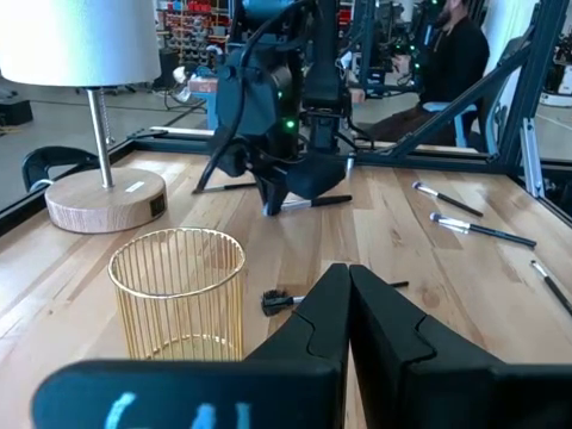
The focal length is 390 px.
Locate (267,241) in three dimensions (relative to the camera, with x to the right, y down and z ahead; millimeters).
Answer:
(-21, 32, 464)

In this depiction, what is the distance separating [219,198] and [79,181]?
184 mm

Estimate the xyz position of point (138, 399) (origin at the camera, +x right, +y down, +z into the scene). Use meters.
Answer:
(-0.013, 0.017, 0.036)

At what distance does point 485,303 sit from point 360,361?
0.331m

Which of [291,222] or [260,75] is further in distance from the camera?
[291,222]

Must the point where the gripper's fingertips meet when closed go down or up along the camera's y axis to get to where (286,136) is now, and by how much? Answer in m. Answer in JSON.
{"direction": "up", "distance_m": 0.106}

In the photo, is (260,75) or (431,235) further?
(431,235)

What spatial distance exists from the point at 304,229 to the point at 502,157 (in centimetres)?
45.2

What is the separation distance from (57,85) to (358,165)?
480 mm

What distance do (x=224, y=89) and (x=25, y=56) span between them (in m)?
0.193

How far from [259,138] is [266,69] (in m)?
0.081

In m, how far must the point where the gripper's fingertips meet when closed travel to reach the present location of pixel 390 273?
0.312

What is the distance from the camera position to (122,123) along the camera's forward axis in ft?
10.300

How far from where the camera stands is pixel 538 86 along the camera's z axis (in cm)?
63.3

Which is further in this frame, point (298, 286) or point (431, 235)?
point (431, 235)

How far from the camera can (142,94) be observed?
4166 mm

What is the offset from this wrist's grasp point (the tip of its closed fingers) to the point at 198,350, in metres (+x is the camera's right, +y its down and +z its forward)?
(-0.074, 0.066, 0.139)

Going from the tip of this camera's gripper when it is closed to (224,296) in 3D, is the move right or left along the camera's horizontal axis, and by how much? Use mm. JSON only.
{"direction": "left", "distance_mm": 55}

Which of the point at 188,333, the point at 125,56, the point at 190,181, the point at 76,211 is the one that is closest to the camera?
the point at 188,333

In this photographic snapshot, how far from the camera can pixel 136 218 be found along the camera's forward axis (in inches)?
18.93

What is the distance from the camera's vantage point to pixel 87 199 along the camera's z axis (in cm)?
48.4

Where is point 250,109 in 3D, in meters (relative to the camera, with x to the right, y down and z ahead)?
(-0.032, -0.100, 0.370)

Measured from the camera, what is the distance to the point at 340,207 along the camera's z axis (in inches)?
21.73

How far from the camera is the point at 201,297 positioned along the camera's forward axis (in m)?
0.222

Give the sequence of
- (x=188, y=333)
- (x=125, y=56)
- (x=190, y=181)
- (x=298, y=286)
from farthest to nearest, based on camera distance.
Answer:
(x=190, y=181)
(x=125, y=56)
(x=298, y=286)
(x=188, y=333)

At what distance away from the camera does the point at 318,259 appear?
0.429 m

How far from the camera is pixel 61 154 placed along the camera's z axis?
63.1 cm
